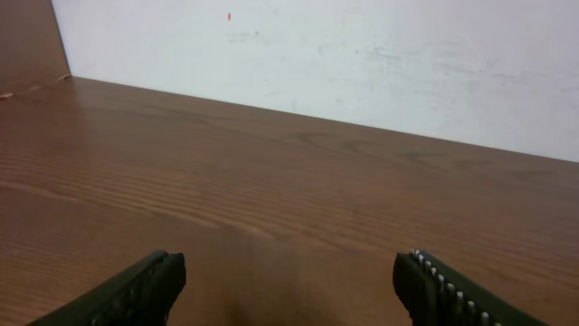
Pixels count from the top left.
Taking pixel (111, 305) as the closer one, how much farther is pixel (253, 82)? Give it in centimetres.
Roughly 53.4 centimetres farther from the camera.

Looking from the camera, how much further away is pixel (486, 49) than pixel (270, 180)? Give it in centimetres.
Looks like 10.3 centimetres.

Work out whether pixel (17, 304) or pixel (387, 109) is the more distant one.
Pixel (387, 109), it's more distant.

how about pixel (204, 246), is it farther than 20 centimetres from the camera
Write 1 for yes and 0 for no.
1

